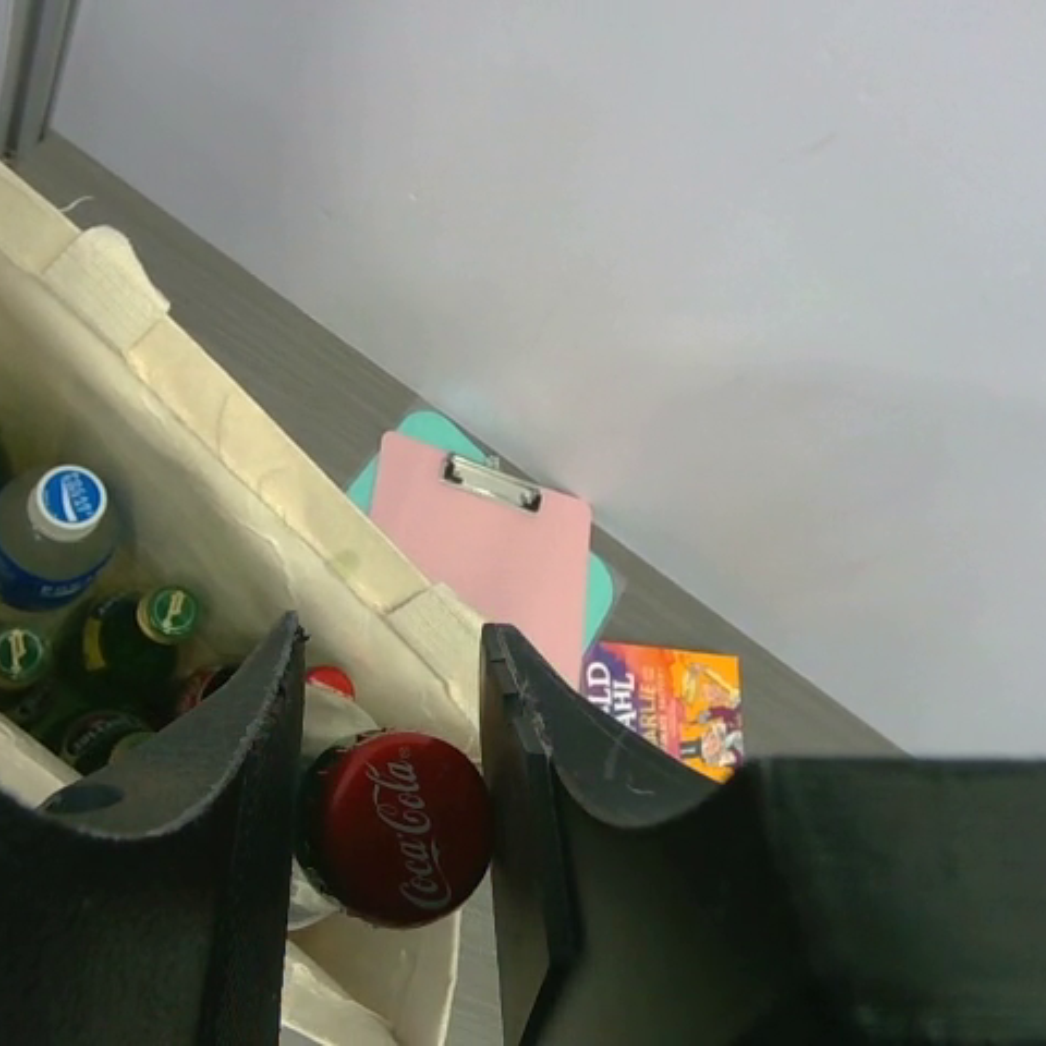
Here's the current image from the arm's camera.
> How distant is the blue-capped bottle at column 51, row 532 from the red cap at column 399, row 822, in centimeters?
Around 30.9 cm.
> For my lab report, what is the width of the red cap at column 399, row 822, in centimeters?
It's about 2.6 cm across.
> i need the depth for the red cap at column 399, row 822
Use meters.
Roughly 0.117 m.
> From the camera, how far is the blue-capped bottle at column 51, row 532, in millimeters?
Estimated at 378 mm.
